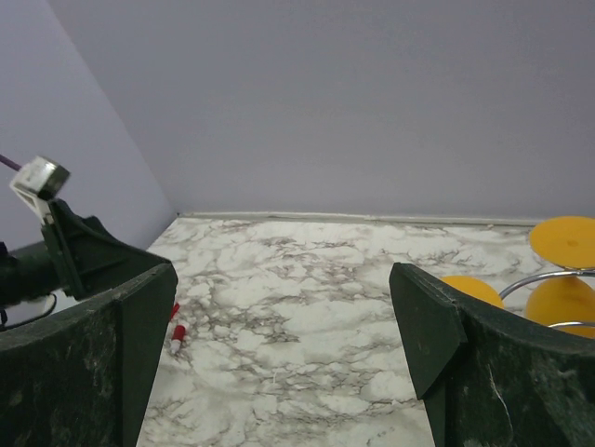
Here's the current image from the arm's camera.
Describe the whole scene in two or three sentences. A white surface with grey marble-like veining stretches back to a plain grey wall. Rounded orange-yellow objects sit by curved metal wire on the right, while a black mechanical arm reaches in from the left near a small red and white item. Two dark gripper fingers fill the lower corners of the view.
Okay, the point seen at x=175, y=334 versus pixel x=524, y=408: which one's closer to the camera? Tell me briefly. Pixel x=524, y=408, it seems.
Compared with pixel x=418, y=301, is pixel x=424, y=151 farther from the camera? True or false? true
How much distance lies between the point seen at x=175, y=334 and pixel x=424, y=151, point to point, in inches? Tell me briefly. Around 23.9 inches, point to point.
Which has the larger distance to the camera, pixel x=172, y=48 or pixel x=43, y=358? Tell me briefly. Pixel x=172, y=48 sits farther back.
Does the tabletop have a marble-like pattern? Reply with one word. Yes
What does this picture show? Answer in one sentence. A wrist camera looks past two dark gripper fingers at a marble-patterned surface, with rounded orange-yellow objects and curved metal wire on the right and part of a black robot arm on the left.
